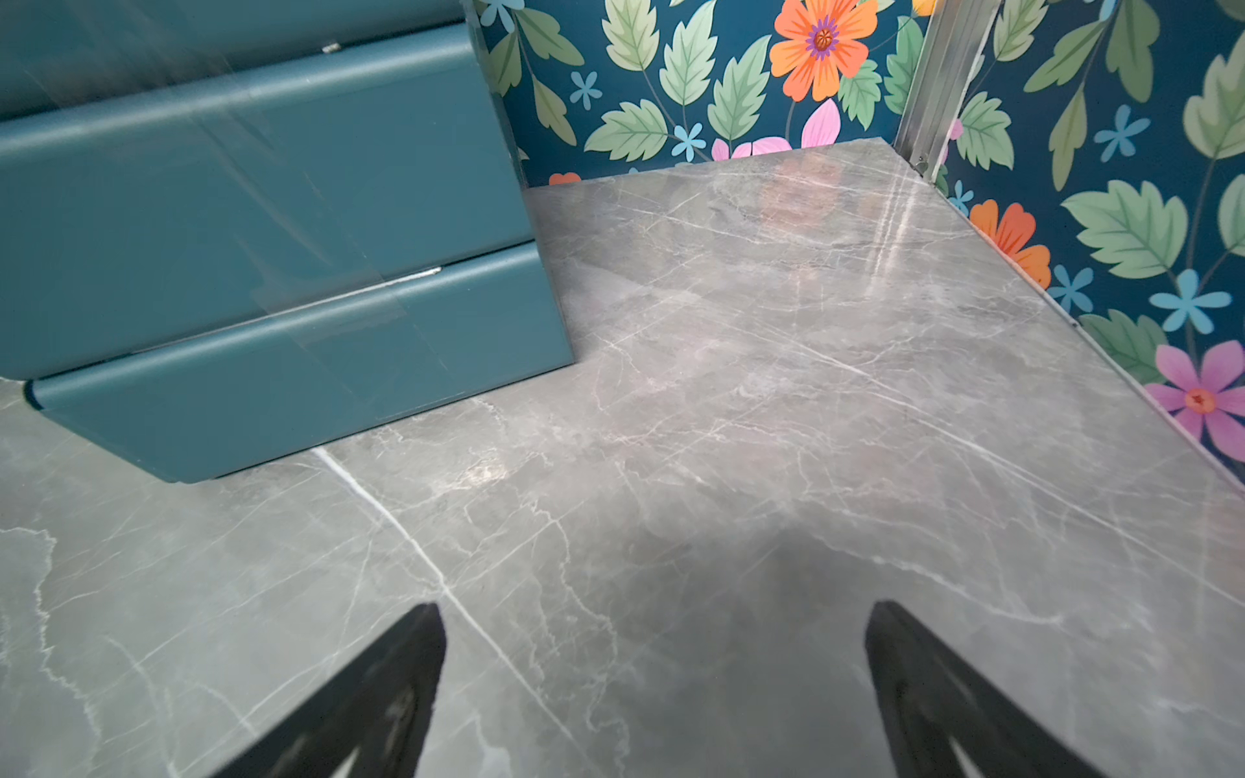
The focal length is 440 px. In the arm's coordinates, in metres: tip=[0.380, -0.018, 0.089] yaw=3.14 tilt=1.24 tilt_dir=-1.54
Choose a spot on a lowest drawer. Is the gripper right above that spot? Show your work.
Lowest drawer: at (209, 203)
Going straight down, the gripper lands at: (661, 707)
Error right in the image ~ -0.143 m
Error up in the image ~ 0.113 m
Image right, in the arm's axes = (cos(yaw), sin(yaw)) = (cos(3.14), sin(3.14)) = (-1.000, 0.002)
Image up, in the arm's axes = (-sin(yaw), cos(yaw)) = (-0.002, -1.000)
Move = error right * image right + error up * image up = -0.143 * (-1.000, 0.002) + 0.113 * (-0.002, -1.000) = (0.143, -0.113) m
New position = tip + move = (0.380, -0.018) + (0.143, -0.113) = (0.523, -0.131) m
Distance to move = sqrt(0.143**2 + (-0.113)**2) = 0.182 m
Lined up (within 0.02 m)? 0.182 >= 0.02, so no
